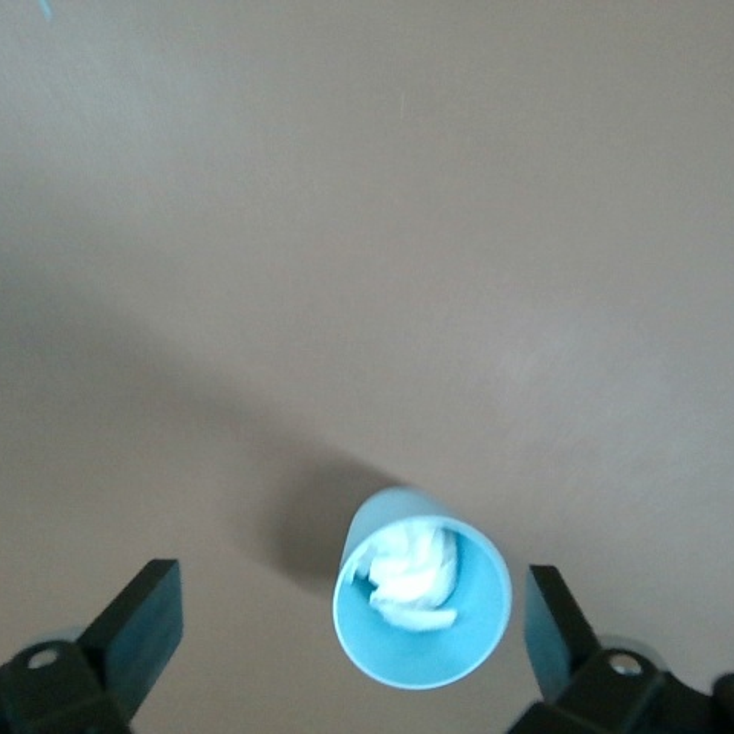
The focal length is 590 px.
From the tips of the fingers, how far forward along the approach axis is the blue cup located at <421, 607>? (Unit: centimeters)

11.6

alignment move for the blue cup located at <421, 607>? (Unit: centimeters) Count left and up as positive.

(-2.4, -6.1)

